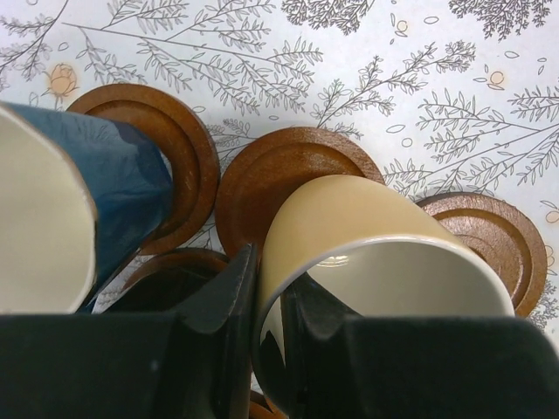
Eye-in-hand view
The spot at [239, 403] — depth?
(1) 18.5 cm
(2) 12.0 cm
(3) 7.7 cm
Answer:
(3)
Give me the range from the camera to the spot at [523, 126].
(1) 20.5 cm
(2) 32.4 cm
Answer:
(1)
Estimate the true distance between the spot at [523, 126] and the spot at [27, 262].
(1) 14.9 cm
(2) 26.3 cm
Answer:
(2)
